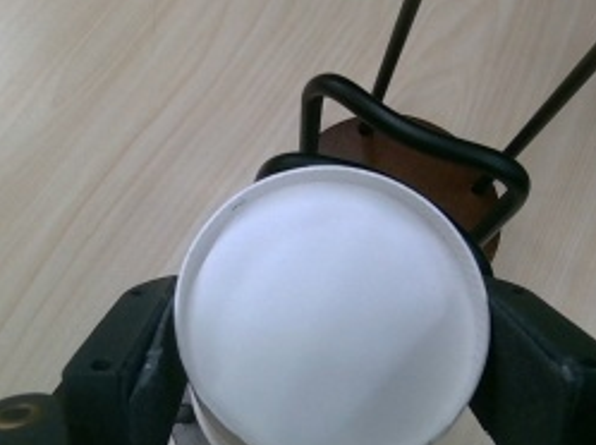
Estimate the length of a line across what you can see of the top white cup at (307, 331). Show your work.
True size ≈ 5.0 cm
Endpoints: (176, 334), (489, 328)
Apparent size = √((489 − 176)² + (334 − 328)²) = 313 px
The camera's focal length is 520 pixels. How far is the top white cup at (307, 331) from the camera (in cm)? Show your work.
Distance = focal length × true size ÷ apparent size = 520 × 5.0 ÷ 313 = 8.3 cm
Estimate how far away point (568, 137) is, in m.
0.281
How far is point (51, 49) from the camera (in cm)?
29.0
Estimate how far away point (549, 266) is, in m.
0.259
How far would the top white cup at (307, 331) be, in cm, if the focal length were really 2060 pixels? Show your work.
Distance = focal length × true size ÷ apparent size = 2060 × 5.0 ÷ 313 = 32.9 cm
